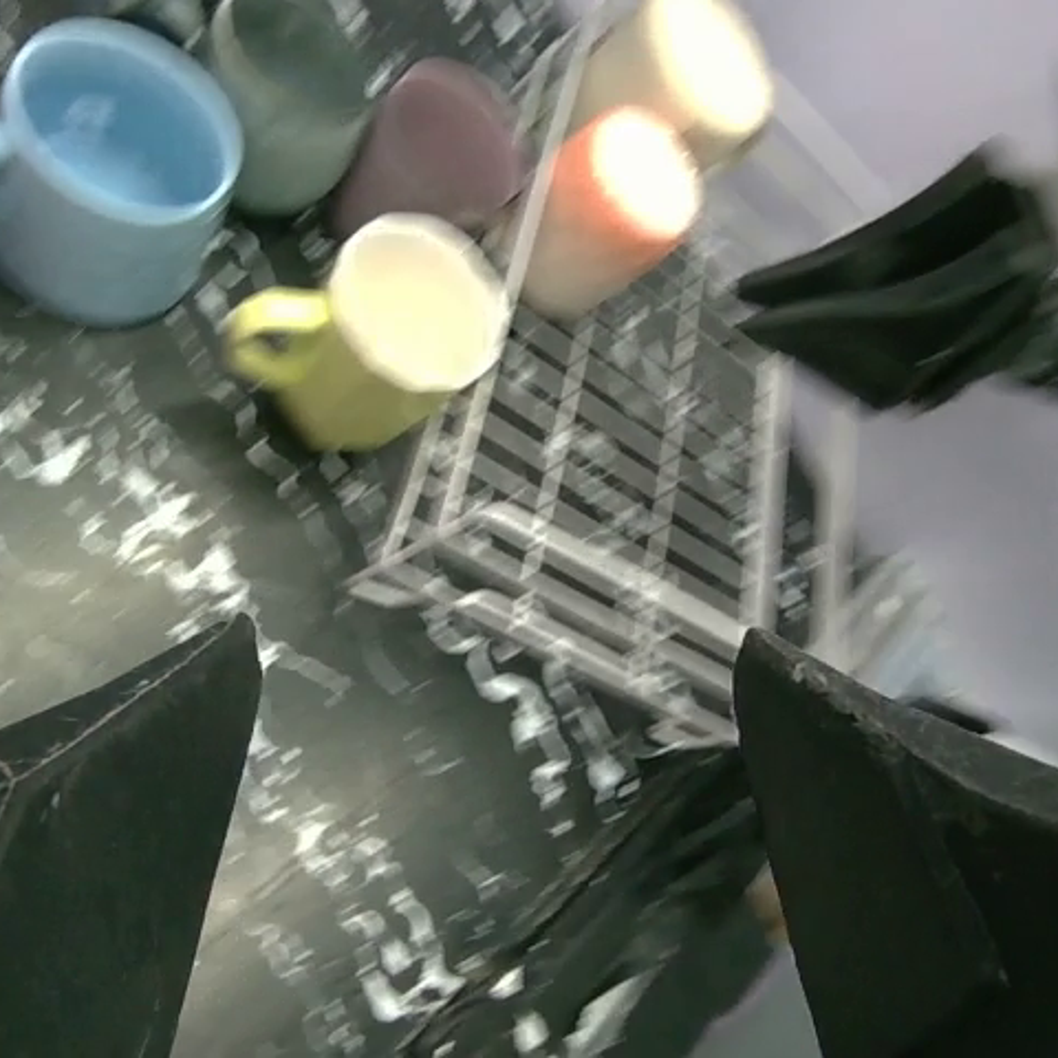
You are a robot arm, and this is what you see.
Toward the yellow-green mug @ column 364, row 353: must the rack @ column 589, row 505 shift left or right in the frame?
left

which direction does the blue mug @ column 109, row 159 need to be dragged to reach the rack @ column 589, row 505, right or left?
right

Is the width of the yellow-green mug @ column 364, row 353 smaller than 0.03 metres?
no

In the image, to move the blue mug @ column 109, row 159 to the rack @ column 589, row 505, is the direction down or up?
down

Camera-relative depth: does the rack @ column 589, row 505 move closer or farther to get to the yellow-green mug @ column 364, row 353?
closer

